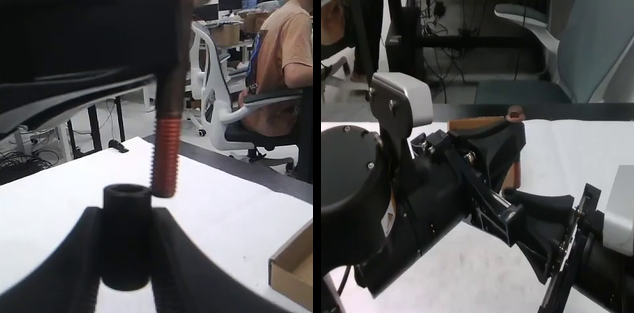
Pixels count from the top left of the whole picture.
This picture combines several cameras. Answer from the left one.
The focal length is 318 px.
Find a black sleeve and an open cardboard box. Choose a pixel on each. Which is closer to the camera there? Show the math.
Black sleeve: pixel (127, 243), depth ≈ 10.7 cm
Open cardboard box: pixel (309, 260), depth ≈ 41.3 cm
Compare the depths: 10.7 < 41.3
Closer: black sleeve
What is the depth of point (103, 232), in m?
0.11
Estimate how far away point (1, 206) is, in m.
0.63
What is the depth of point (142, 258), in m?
0.11
